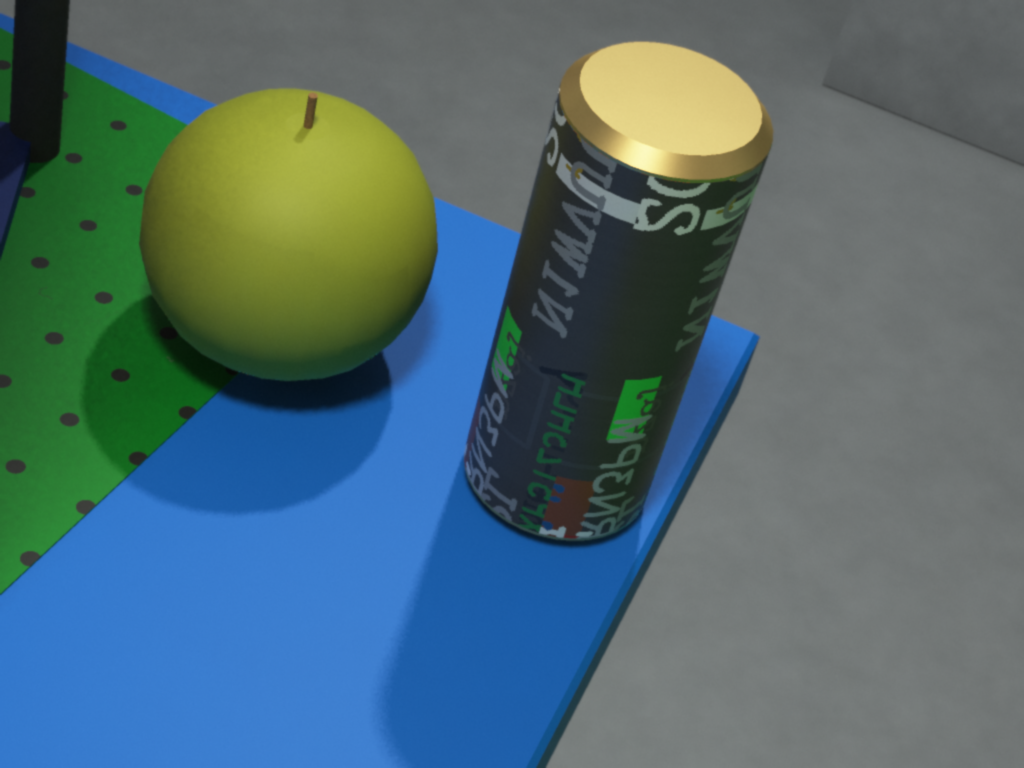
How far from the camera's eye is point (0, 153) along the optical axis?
63.2 centimetres

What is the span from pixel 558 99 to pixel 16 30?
0.649 ft

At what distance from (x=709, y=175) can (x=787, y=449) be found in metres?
1.49

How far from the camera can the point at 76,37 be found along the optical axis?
2.20 meters

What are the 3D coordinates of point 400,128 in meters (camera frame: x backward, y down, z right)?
(-2.196, -0.269, -0.117)

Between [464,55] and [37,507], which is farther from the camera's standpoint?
[464,55]

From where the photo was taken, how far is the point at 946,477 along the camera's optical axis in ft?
6.46

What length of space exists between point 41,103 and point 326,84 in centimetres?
161.5

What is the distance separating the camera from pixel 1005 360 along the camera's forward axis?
2117mm

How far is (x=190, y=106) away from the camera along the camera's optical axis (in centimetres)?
68.2

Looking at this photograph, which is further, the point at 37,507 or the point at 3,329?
the point at 3,329

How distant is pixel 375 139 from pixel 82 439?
0.11m

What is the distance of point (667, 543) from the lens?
1834 mm

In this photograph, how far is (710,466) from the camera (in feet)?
6.29

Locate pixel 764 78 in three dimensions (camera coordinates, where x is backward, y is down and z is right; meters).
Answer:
(-2.406, -0.352, 0.291)

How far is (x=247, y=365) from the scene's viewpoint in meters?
0.57

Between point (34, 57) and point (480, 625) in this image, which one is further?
point (34, 57)
